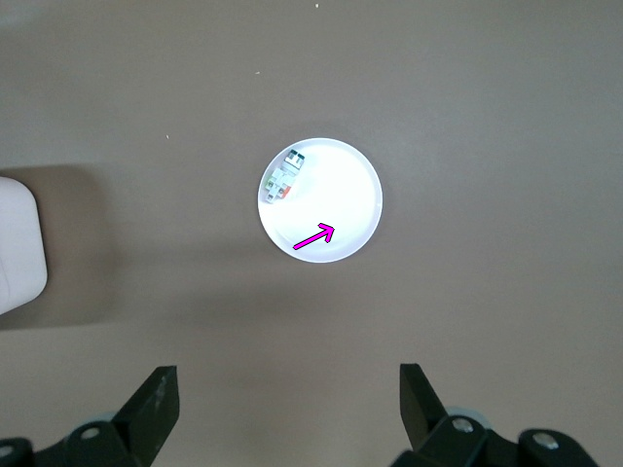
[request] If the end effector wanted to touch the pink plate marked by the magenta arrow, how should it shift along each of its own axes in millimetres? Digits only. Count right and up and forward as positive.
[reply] (42, 21, 416)
